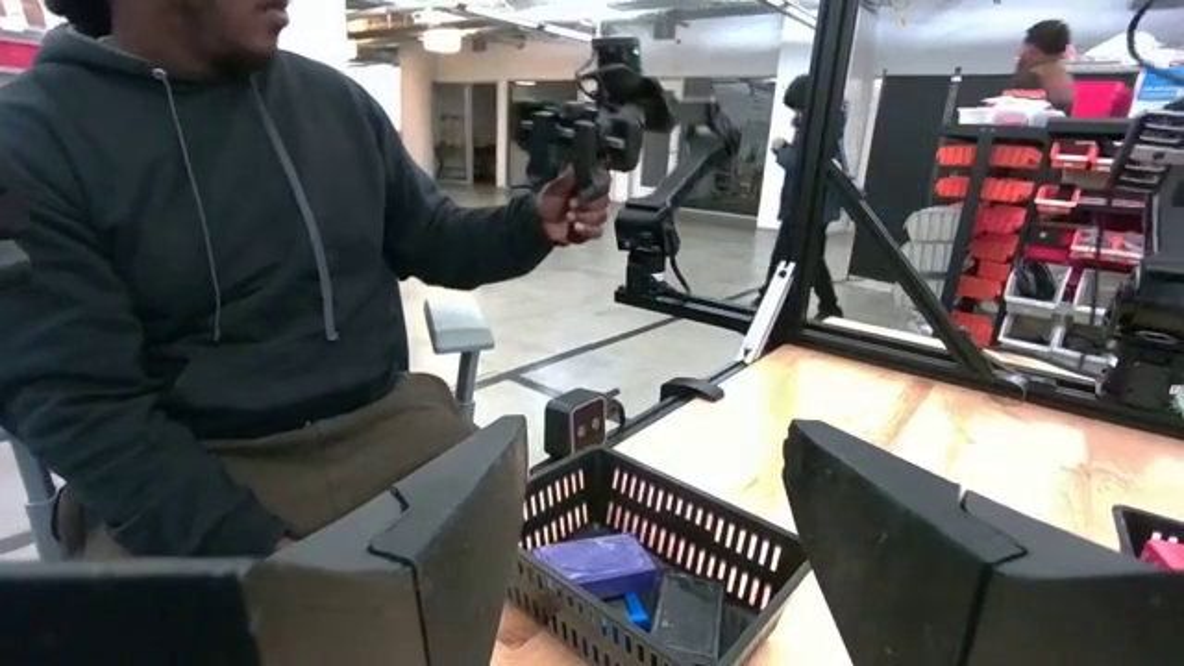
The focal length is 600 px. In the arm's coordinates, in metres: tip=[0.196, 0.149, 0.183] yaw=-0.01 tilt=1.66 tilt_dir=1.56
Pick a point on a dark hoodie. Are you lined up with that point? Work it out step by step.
Dark hoodie: pixel (187, 278)
Going straight down, the gripper lands: below the picture
Offset right in the picture ≈ -0.297 m
Offset up in the picture ≈ 0.321 m
Picture right, in the arm's axes = (cos(yaw), sin(yaw)) = (cos(-0.01), sin(-0.01)) = (1.000, -0.010)
Picture up, in the arm's axes = (-sin(yaw), cos(yaw)) = (0.010, 1.000)
Move = offset right × picture right + offset up × picture up = -0.297 × (1.000, -0.010) + 0.321 × (0.010, 1.000) = (-0.294, 0.324) m
Target = tip + move = (0.196, 0.149) + (-0.294, 0.324) = (-0.098, 0.473) m
Distance to move = √((-0.294)² + 0.324²) = 0.438 m
Lined up (within 0.02 m)? 0.438 ≥ 0.02, so no
